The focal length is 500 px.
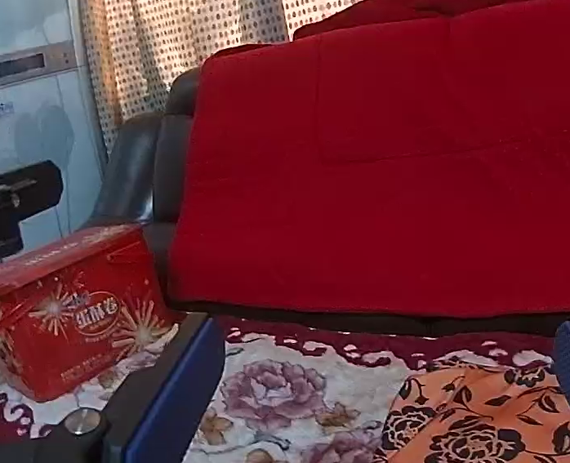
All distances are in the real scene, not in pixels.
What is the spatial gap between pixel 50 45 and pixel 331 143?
985 mm

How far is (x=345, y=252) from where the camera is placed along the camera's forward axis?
81.0cm

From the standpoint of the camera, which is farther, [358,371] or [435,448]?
[358,371]

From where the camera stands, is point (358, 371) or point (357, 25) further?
point (357, 25)

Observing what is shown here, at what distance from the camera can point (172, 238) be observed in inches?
40.46

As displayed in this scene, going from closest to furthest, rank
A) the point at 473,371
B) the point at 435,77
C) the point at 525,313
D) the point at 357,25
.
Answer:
the point at 473,371, the point at 525,313, the point at 435,77, the point at 357,25

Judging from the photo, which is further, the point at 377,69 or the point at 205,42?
the point at 205,42

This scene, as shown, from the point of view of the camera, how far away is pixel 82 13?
1.364 metres

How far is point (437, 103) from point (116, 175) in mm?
921

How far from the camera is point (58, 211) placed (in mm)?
1394

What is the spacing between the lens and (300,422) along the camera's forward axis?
57.2cm

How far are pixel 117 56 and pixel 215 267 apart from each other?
835 mm

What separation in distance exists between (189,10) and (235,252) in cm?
70.2

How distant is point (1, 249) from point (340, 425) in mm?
493

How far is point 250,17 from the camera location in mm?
1157

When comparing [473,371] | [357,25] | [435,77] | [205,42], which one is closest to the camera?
[473,371]

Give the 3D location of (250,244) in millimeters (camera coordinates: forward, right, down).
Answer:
(909, -63, 24)

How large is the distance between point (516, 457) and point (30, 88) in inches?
56.55

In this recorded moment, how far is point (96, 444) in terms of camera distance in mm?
86

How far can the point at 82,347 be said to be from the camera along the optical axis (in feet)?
2.461

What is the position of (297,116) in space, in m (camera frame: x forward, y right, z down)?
(0.919, 0.021, -0.212)

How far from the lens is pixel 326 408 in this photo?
1.929 feet

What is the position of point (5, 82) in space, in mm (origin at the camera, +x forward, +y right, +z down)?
(1225, -811, -383)
